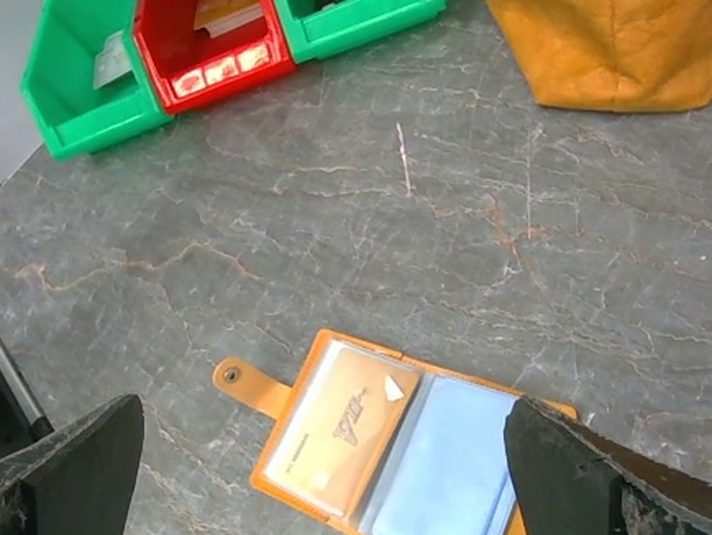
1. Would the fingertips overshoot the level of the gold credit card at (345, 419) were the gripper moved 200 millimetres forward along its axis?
yep
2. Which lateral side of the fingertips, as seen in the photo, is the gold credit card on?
right
